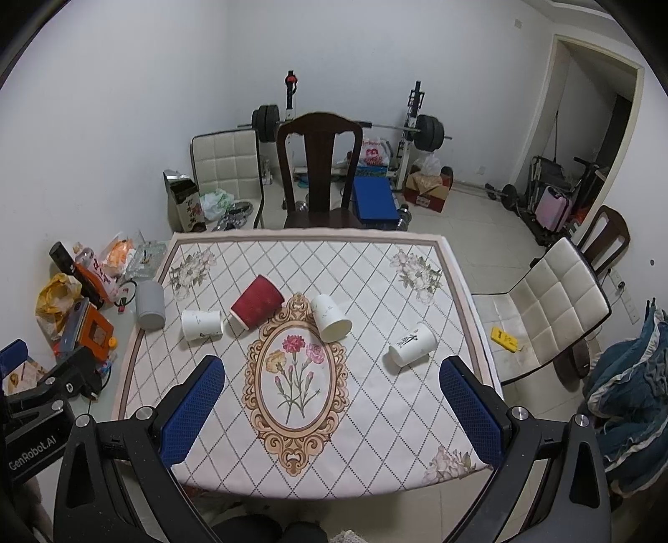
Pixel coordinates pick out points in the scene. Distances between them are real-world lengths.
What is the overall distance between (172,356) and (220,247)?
0.359 meters

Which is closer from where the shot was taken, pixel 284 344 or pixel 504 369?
pixel 284 344

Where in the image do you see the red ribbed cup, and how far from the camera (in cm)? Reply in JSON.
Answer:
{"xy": [256, 305], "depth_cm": 54.1}

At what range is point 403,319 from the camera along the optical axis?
1.981 ft

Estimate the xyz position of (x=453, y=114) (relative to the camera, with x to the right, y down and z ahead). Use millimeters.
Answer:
(1147, -1600, 1848)

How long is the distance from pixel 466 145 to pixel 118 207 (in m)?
2.856

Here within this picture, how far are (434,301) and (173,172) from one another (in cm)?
128.7

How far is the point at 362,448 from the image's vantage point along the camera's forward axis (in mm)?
417

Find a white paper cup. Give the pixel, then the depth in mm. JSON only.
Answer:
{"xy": [201, 325], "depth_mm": 505}

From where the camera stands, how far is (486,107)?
1732 millimetres

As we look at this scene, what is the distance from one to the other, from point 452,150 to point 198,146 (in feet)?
7.564

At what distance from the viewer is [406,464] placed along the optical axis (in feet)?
1.292

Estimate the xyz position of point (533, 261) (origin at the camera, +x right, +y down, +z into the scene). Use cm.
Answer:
(183.6, -20.6, 181.3)

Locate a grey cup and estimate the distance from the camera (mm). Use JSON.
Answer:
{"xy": [150, 305], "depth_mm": 503}

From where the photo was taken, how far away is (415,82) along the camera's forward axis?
1626 mm

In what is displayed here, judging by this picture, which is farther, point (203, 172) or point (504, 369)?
point (203, 172)

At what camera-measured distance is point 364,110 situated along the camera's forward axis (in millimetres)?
1858

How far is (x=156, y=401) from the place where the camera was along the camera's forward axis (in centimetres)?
43.2

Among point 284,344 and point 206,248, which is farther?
point 206,248

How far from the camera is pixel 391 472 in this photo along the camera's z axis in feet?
1.261

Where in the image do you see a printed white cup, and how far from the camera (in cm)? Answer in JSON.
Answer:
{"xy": [411, 345], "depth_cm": 49.8}
